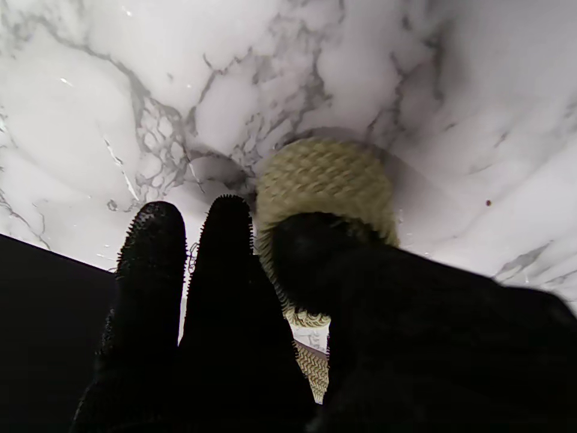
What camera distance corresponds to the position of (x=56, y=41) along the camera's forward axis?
0.097m

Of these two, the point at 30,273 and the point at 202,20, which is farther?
the point at 30,273

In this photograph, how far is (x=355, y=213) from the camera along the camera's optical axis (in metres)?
0.099

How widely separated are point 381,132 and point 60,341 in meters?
0.187

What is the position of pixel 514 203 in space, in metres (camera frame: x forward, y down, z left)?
(0.145, -0.005, -0.096)

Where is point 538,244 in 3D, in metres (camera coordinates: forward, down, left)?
(0.166, 0.014, -0.122)

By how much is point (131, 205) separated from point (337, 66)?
111 millimetres

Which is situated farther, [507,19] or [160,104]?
[160,104]

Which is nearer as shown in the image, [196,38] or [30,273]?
[196,38]

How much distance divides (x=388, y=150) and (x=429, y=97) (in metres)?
0.023

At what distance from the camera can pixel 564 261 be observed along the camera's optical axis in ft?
0.576

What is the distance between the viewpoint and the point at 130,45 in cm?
9.8

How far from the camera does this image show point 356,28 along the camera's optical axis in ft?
0.309

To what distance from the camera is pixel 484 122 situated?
11.6 cm

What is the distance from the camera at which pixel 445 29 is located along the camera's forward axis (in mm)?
94

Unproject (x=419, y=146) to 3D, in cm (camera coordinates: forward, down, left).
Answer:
(12.4, -2.6, -4.8)

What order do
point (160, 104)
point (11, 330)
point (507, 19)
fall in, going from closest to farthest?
point (507, 19)
point (160, 104)
point (11, 330)

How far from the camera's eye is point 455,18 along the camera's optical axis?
9.2cm

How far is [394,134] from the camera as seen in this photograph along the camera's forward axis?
0.120 meters

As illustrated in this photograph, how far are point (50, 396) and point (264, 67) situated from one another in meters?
0.180

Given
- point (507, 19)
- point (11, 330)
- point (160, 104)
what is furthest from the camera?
point (11, 330)

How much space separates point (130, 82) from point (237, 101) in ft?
0.118

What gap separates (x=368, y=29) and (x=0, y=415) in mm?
214
